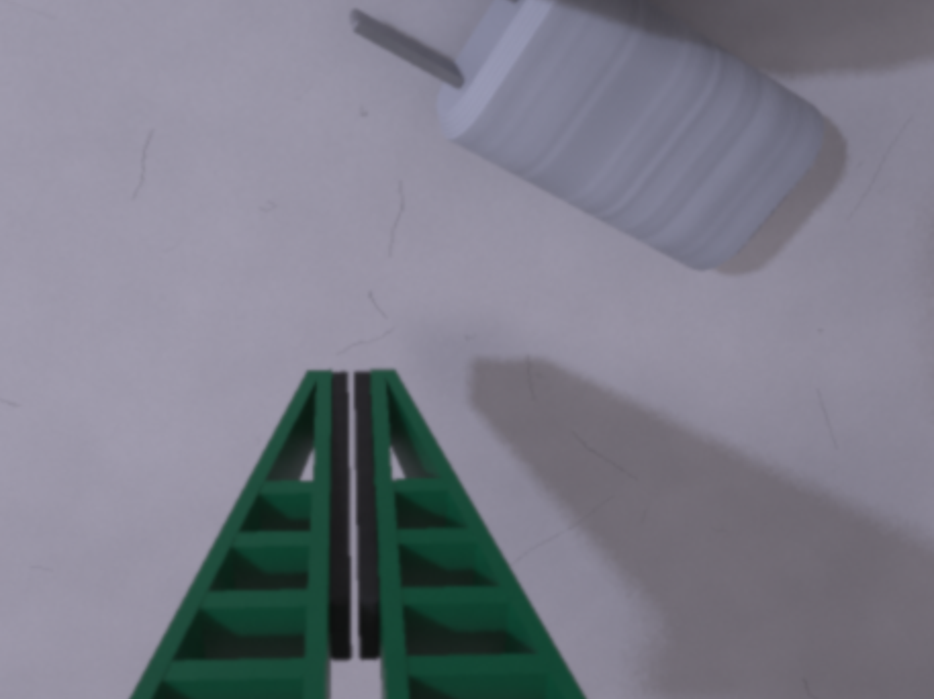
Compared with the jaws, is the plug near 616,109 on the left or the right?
For the plug near 616,109, it's right.
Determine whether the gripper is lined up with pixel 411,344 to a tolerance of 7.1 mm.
no
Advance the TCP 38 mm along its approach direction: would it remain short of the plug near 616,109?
no
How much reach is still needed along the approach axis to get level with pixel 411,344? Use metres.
0.031 m along the approach axis.
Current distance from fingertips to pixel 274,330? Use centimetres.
roughly 3.3 cm
